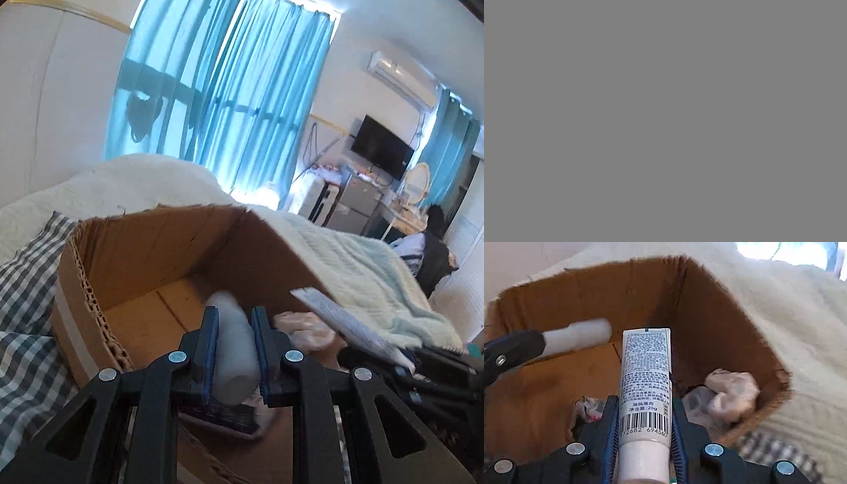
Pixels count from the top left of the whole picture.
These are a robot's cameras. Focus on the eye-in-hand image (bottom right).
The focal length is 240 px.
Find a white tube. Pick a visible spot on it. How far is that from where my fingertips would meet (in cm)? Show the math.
Where the fingertips would meet: at (645, 407), depth ≈ 12.9 cm
White tube: at (646, 384), depth ≈ 11.2 cm
Ahead = object depth - fingertip depth = 11.2 - 12.9 = -1.7 cm
Right of the fingertips ≈ 0.0 cm
Down from the fingertips ≈ -1.6 cm
Distance = sqrt(ahead^2 + right^2 + down^2) = sqrt((-1.7)^2 + 0.0^2 + (-1.6)^2) = 2.3 cm
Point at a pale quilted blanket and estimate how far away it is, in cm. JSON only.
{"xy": [839, 361], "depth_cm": 32.5}
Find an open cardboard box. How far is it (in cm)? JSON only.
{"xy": [722, 307], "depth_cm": 27.3}
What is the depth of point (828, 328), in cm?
38.0
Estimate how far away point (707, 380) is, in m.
0.251
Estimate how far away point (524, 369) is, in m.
0.328
